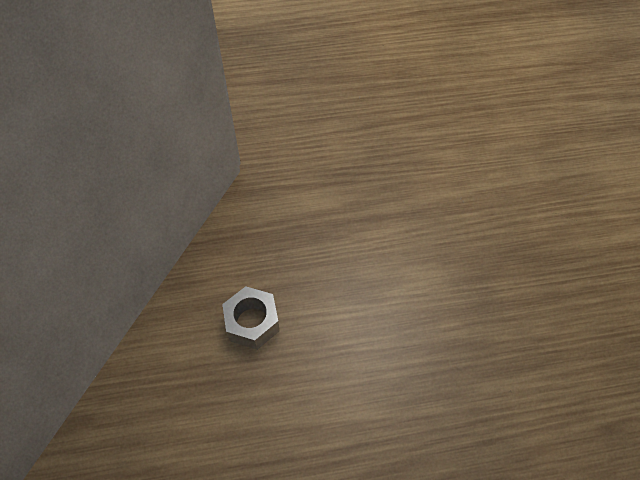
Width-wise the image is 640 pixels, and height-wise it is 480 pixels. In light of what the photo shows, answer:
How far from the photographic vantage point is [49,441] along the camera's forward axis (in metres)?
0.29

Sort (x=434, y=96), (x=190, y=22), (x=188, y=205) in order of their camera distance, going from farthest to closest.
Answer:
(x=434, y=96) > (x=188, y=205) > (x=190, y=22)

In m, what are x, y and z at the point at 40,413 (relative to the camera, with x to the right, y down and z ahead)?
(-0.149, 0.093, 0.271)

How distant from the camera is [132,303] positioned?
31.7cm

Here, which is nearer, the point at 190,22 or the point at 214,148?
the point at 190,22

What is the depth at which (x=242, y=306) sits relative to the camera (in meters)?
0.33

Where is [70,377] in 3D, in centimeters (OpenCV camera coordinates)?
(-14.0, 7.7, 28.4)

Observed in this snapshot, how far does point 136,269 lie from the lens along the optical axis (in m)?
0.31

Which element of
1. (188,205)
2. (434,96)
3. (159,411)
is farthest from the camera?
(434,96)

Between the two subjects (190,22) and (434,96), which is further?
(434,96)

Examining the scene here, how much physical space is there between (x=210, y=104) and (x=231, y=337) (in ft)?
0.48

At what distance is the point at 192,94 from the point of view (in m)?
0.29

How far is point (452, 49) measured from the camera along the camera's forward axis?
476 mm

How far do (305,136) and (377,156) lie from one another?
0.06 meters

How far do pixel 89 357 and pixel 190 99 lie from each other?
0.527 ft

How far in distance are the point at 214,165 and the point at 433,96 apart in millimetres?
208

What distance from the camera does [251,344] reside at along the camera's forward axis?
313 millimetres

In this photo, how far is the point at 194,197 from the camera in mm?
341

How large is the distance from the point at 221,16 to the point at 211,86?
228 millimetres

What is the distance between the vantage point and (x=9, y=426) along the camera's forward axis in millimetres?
251

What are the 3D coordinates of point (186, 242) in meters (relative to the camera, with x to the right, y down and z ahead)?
(-0.093, 0.002, 0.355)

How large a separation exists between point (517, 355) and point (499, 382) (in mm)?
22
